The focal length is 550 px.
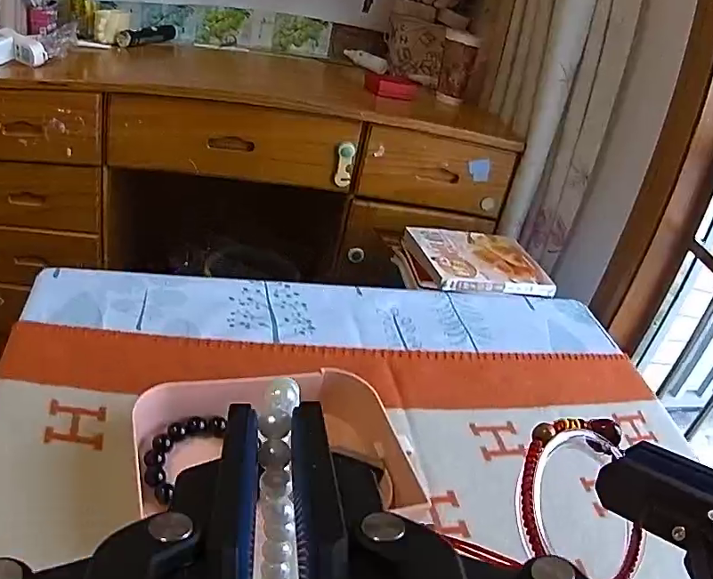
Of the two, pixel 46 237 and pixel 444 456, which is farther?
pixel 46 237

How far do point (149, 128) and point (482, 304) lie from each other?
2.282 ft

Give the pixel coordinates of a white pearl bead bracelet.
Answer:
[278,494]

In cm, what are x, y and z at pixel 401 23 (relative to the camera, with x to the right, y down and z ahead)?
(13.7, -68.9, 131.3)

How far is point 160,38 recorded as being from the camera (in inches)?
48.85

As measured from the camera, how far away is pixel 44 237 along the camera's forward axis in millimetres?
1029

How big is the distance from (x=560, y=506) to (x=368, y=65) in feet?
3.97

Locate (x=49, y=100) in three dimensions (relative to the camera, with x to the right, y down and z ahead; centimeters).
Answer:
(-56.6, -36.1, 86.9)

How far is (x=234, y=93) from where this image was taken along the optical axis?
94.0cm

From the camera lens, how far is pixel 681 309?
0.96 meters

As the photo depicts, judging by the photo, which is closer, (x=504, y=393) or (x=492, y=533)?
(x=492, y=533)

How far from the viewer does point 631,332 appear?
3.411ft

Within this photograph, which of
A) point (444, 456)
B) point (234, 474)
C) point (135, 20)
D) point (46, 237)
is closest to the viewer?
point (234, 474)

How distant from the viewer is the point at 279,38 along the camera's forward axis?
54.52 inches

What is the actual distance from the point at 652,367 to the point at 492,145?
57.0 cm

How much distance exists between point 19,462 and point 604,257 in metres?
1.05

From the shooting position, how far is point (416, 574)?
0.07 metres

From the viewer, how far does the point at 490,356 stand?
1.817 feet
